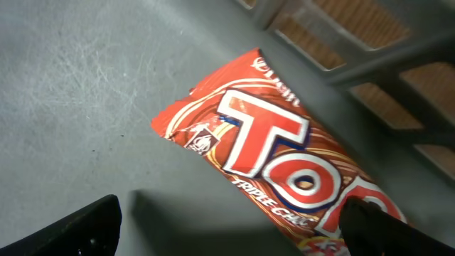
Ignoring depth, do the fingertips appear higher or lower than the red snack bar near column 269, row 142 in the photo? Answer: lower
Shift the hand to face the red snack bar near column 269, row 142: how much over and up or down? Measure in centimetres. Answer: right: 1.7 cm / up: 2.7 cm
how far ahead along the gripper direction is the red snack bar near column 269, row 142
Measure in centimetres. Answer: 1.0 cm
